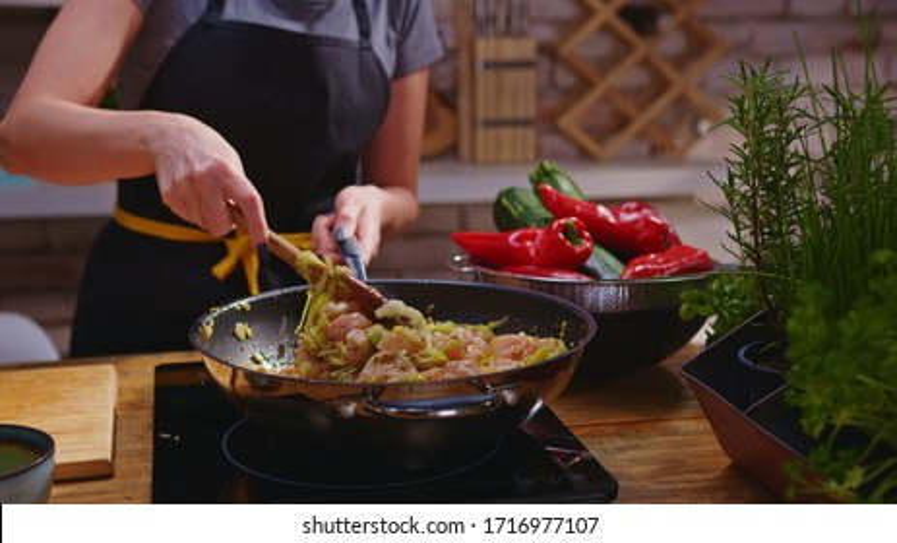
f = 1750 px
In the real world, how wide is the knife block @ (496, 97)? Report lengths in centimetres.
14.2cm
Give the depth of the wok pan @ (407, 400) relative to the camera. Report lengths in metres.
1.326m
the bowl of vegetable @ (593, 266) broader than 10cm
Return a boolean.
True
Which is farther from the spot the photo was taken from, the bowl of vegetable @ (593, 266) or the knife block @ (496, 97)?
The knife block
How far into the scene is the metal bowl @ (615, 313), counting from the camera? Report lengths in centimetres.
161.3cm
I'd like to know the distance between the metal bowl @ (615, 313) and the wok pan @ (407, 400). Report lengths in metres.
0.346m
